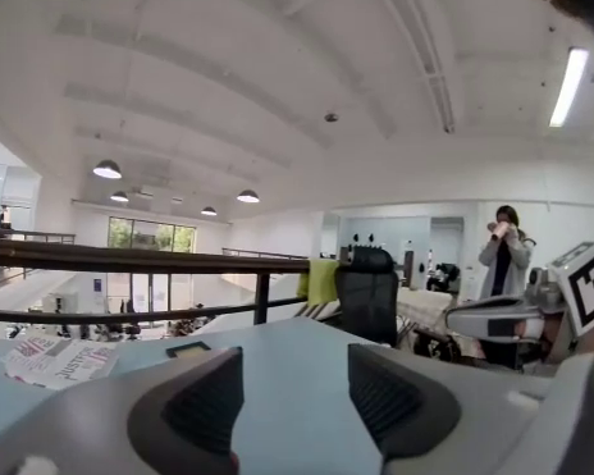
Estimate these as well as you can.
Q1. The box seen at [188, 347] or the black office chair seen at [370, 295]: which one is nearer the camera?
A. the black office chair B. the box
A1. B

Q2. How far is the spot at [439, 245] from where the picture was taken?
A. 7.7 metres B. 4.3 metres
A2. B

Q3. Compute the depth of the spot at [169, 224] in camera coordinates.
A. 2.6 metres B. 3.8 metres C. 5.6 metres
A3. C

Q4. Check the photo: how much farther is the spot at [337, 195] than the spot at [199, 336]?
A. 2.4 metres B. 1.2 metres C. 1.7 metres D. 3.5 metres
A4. D

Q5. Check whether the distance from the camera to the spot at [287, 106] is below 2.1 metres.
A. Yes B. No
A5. B

